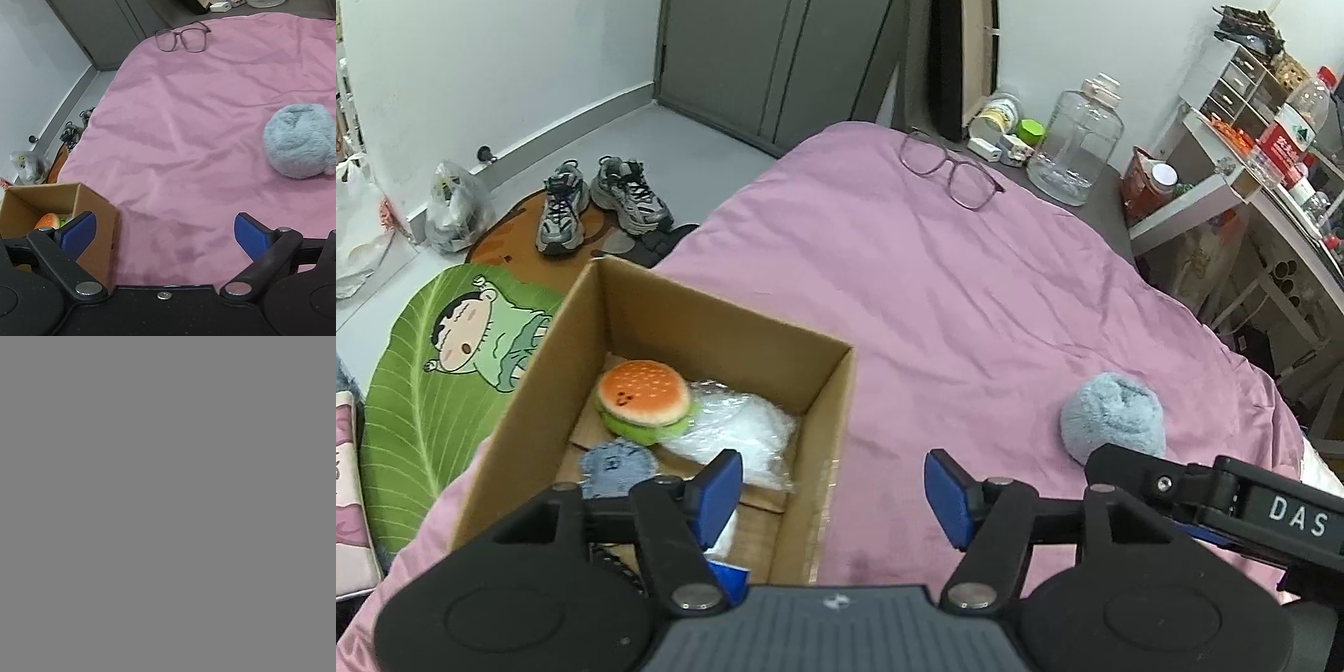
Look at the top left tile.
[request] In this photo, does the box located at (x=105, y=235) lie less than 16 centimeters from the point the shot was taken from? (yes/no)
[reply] No
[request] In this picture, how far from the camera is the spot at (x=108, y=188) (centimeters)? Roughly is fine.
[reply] Approx. 38 centimeters
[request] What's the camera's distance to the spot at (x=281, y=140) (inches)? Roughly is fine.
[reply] Approx. 9 inches
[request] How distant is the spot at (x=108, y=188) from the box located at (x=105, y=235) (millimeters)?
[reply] Approx. 96 millimeters
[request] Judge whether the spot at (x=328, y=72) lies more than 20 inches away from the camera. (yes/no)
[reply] No
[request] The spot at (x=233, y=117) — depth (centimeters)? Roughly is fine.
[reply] Approx. 35 centimeters
